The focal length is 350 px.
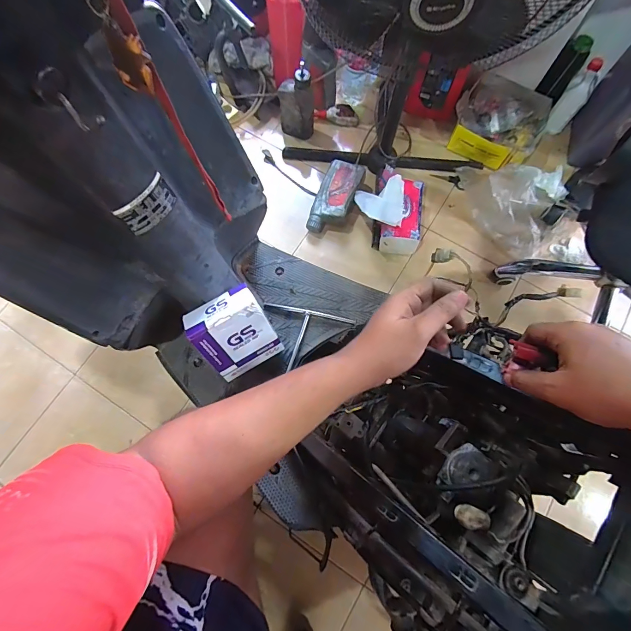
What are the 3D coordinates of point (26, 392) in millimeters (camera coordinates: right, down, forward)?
(-786, 211, 949)

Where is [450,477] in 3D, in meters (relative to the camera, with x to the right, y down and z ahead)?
(0.161, 0.192, 0.413)

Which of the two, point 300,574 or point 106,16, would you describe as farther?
point 300,574

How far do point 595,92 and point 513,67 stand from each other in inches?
10.12

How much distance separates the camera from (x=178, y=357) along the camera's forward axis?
0.71 m

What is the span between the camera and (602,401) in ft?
0.86

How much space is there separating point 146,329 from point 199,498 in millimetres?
375

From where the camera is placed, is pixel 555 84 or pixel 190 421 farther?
pixel 555 84

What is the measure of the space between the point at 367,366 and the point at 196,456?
0.565ft

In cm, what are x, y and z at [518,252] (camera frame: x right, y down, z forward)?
(60.4, -18.6, 103.7)

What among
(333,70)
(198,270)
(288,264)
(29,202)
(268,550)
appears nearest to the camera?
(29,202)

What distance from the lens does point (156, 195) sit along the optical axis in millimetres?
433

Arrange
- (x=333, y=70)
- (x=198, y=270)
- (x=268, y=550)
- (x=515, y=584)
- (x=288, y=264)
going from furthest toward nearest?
(x=333, y=70), (x=268, y=550), (x=288, y=264), (x=198, y=270), (x=515, y=584)

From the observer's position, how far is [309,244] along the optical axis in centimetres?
104.5

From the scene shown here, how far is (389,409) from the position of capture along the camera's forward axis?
50.9 cm

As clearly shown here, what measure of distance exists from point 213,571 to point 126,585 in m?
0.16

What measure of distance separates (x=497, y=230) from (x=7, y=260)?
113.5cm

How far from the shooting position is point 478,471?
40.8cm

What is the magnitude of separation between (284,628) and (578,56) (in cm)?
165.1

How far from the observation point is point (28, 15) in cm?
26.5

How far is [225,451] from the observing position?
0.32m

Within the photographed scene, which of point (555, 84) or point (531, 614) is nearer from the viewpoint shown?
point (531, 614)

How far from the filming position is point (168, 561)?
13.50 inches
